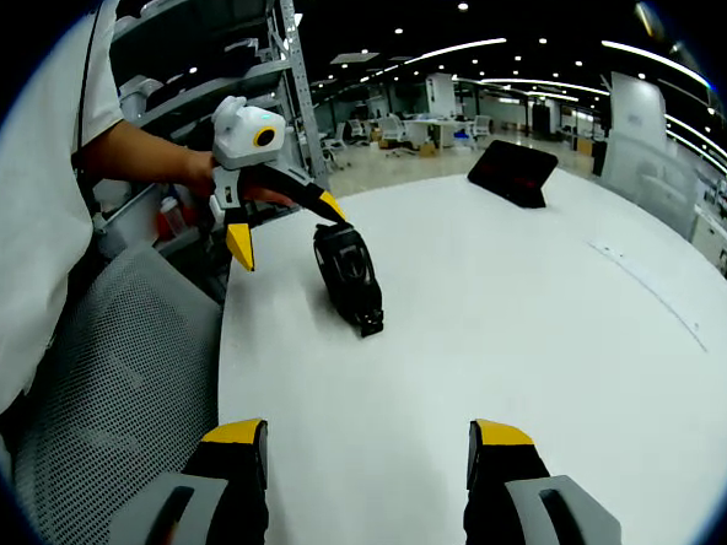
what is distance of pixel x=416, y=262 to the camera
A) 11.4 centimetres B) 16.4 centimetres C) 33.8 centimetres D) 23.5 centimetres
C)
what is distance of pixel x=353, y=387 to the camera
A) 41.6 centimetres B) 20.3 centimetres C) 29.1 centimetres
B)
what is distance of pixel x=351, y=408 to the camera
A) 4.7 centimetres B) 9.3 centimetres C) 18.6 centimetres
C)
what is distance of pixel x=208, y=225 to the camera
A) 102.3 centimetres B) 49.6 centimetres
A)
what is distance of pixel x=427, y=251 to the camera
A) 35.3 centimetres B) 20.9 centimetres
A)
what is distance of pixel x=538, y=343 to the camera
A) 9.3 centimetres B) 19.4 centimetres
B)
